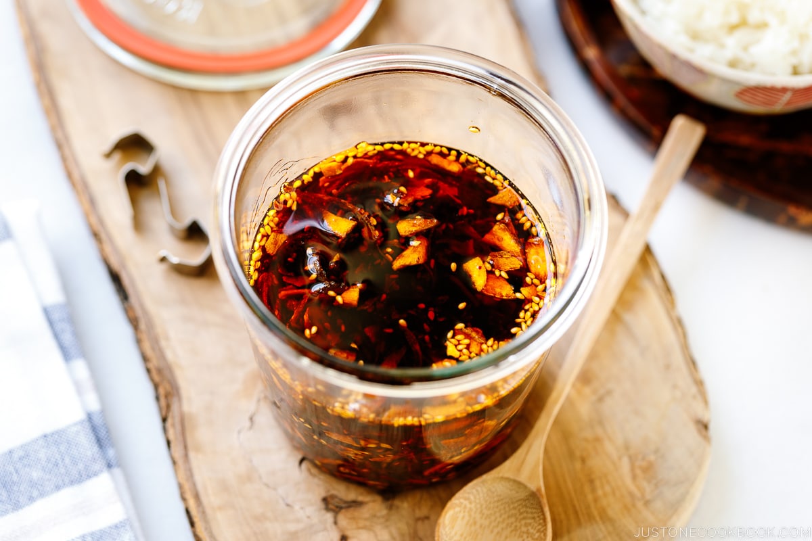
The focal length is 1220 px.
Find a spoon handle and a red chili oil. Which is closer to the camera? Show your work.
Spoon handle: at (624, 258), depth ≈ 35.3 cm
Red chili oil: at (399, 297), depth ≈ 31.6 cm
Compare the depths: 31.6 < 35.3
Answer: red chili oil
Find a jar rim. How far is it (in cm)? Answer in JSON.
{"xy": [440, 67], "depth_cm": 32.2}
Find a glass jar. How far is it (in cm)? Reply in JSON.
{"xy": [447, 116], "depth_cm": 33.6}
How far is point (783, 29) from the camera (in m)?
0.38
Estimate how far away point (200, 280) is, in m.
0.36
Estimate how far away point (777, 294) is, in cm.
39.4
